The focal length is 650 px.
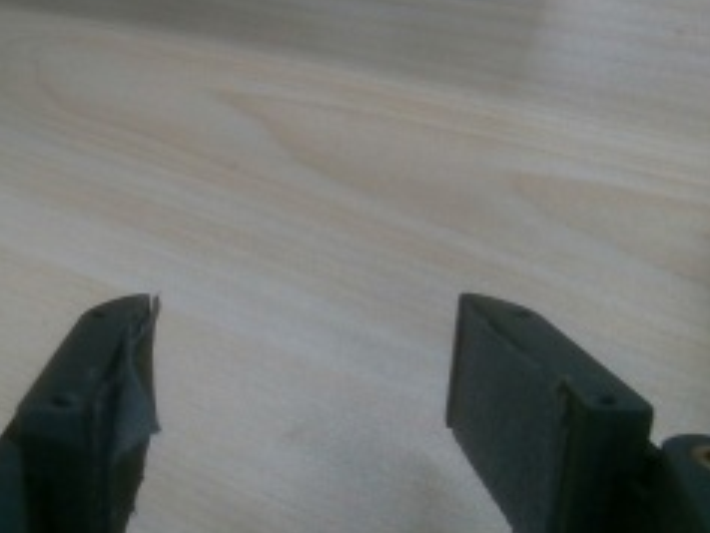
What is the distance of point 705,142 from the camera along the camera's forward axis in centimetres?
17.8

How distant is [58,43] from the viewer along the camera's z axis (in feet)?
0.68

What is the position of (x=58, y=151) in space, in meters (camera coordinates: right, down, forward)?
(-0.087, -0.034, 0.182)

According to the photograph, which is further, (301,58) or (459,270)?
(301,58)

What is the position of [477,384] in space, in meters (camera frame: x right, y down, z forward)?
(0.017, 0.017, 0.097)

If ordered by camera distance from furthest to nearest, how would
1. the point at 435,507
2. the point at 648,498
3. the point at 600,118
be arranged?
the point at 600,118 > the point at 435,507 > the point at 648,498

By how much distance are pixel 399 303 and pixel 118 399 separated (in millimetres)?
90

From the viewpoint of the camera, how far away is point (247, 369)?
0.15 m

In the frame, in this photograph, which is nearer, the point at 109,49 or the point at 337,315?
the point at 337,315

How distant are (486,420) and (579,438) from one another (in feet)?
0.07

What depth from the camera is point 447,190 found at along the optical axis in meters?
0.17

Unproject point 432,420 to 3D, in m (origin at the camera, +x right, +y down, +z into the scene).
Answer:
(0.016, 0.033, 0.141)

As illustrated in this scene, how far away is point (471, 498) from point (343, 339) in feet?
0.14

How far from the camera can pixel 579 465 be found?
0.07 m

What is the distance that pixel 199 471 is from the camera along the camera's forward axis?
134 millimetres

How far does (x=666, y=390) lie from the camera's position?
14.5 cm

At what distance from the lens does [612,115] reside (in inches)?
7.20

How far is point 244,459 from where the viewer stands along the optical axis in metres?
0.14

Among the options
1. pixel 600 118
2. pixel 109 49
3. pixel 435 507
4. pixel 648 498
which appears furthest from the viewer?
pixel 109 49

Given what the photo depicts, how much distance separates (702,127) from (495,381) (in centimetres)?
12.1

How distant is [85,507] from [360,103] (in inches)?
5.77

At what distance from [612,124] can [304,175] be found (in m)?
0.08

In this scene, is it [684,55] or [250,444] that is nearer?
[250,444]
